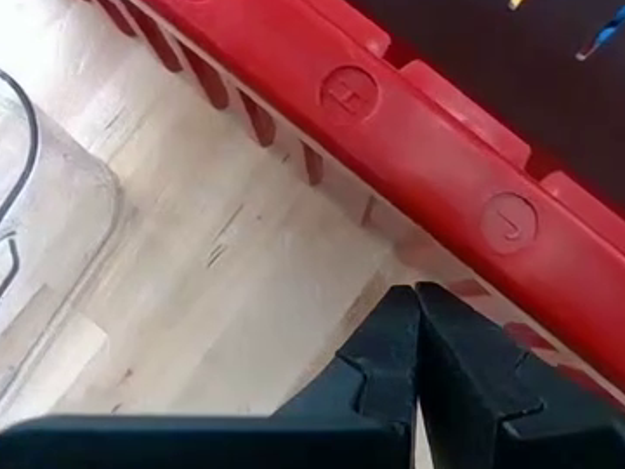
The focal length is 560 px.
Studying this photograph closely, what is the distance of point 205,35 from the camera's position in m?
0.10

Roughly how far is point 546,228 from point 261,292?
0.21 m

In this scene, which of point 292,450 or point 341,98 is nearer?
point 292,450

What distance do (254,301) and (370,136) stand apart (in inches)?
7.98

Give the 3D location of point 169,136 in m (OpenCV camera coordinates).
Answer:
(-0.074, -0.052, 0.302)

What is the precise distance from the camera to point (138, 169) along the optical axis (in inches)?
11.82

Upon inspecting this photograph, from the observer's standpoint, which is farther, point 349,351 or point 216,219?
point 216,219

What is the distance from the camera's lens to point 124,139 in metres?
0.30

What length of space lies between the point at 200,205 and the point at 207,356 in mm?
76

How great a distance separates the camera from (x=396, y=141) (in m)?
0.10

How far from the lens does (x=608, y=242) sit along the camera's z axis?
9.1cm

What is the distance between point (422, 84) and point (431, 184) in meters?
0.02

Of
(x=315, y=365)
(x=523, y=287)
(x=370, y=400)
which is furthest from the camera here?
(x=315, y=365)

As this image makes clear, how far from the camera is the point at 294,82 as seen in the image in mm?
99

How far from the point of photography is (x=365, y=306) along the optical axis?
0.939ft

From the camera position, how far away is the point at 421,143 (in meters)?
0.10

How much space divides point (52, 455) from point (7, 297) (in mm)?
292

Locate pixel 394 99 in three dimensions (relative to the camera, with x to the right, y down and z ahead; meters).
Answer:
(0.014, -0.023, 0.096)

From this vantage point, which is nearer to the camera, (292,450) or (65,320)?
(292,450)

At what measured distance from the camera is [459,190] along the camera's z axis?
9.4cm

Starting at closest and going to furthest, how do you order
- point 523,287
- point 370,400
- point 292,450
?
point 292,450 < point 370,400 < point 523,287

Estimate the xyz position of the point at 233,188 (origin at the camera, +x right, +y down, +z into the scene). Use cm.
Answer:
(-4.0, -2.4, 29.7)

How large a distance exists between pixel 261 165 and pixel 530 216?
217mm
